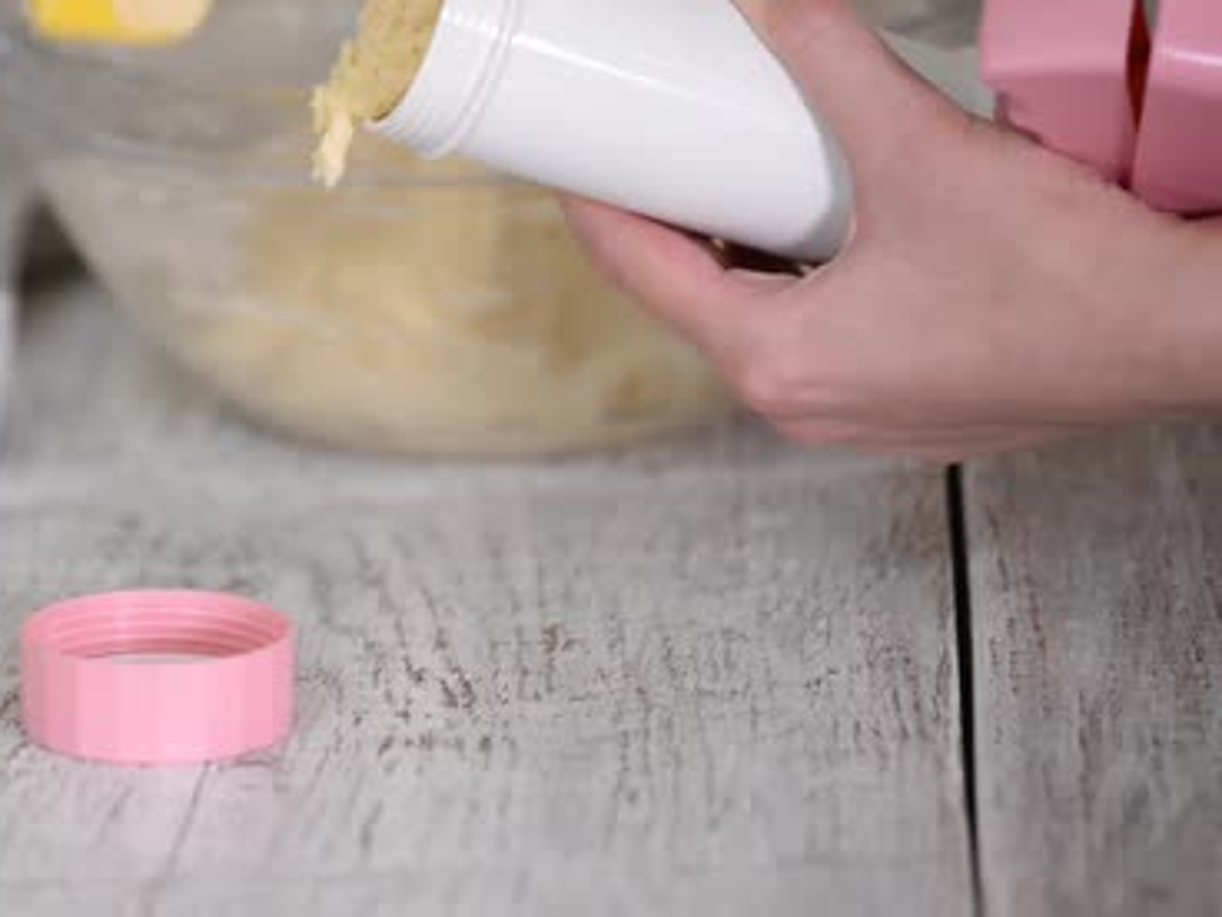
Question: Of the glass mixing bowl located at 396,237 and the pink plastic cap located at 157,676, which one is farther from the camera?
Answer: The glass mixing bowl is farther.

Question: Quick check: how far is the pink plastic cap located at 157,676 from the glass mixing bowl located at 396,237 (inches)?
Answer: I'd say 7.3 in.

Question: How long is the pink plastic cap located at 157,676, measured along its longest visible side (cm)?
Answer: Estimated 5.9 cm.

